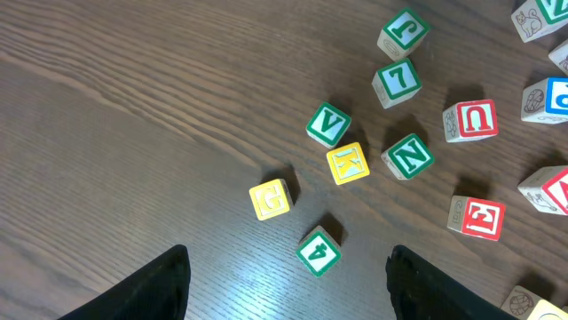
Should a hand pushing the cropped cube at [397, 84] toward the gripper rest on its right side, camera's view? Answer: yes
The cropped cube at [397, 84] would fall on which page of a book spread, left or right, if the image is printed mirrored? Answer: left
